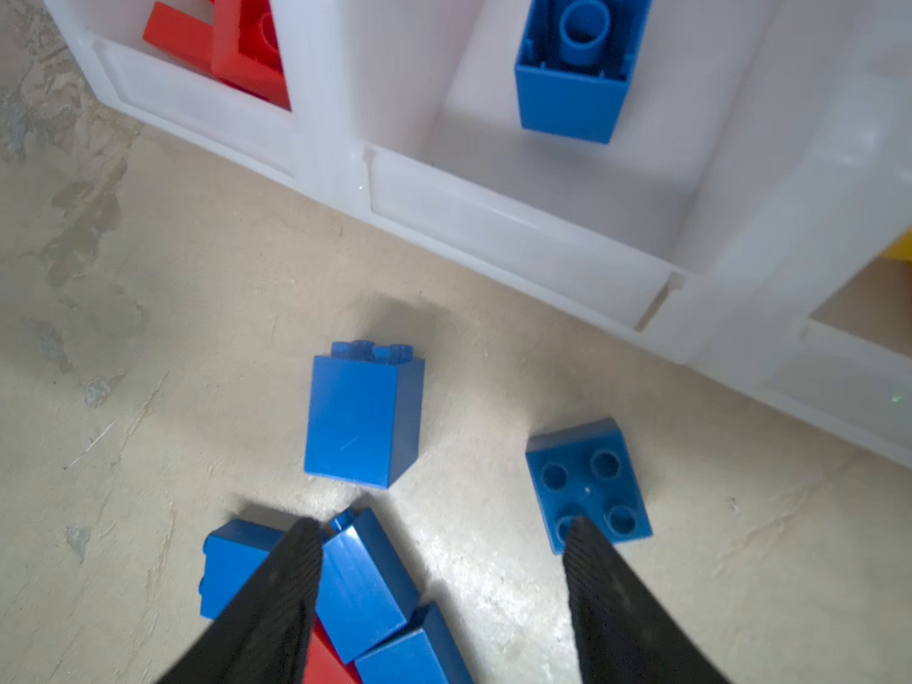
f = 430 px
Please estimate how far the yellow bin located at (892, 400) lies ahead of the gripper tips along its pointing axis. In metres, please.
0.018 metres.
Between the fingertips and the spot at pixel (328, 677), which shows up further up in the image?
The fingertips.
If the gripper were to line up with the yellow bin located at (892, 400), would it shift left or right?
Right.
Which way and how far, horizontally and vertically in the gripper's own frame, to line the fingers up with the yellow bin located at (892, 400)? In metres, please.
0.108 metres right / 0.023 metres up.
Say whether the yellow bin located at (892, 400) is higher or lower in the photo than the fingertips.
Higher.
